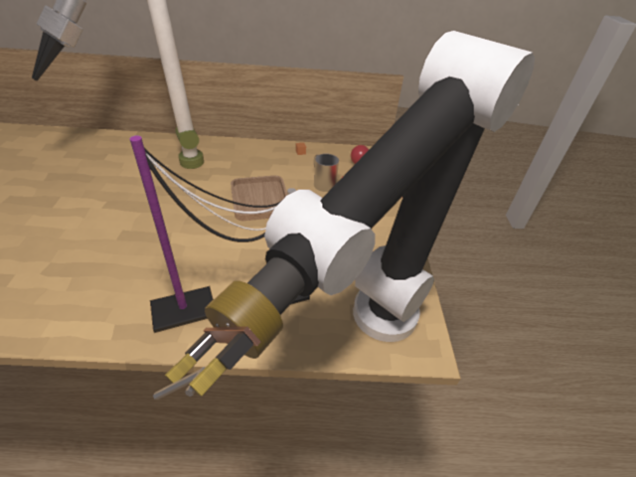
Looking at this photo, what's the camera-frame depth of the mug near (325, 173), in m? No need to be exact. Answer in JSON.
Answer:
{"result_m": 1.12}
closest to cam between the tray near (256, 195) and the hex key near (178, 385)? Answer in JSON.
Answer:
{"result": "hex key"}
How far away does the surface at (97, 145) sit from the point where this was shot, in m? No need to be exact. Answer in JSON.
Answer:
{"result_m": 1.28}
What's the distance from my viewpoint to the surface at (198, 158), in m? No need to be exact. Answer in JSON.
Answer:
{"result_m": 1.20}
